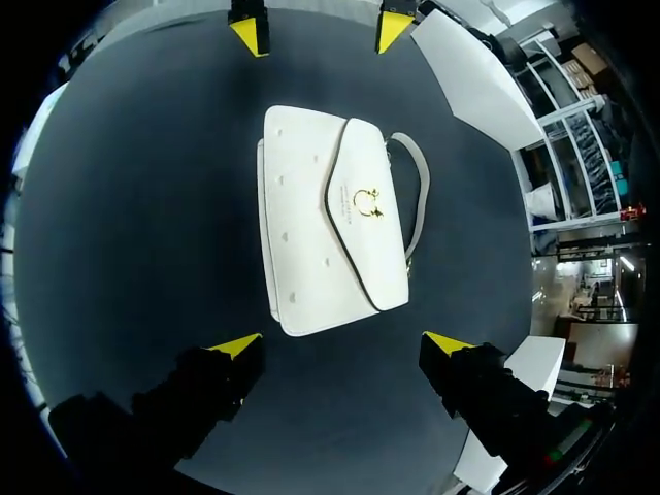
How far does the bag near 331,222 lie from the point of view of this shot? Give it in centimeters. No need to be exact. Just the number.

17

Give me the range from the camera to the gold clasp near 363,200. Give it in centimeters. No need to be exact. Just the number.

19

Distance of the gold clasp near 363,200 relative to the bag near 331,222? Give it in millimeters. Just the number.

37

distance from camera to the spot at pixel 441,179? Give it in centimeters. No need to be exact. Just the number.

31

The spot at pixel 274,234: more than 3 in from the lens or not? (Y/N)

Y

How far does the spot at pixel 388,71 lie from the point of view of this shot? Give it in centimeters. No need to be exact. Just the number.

30

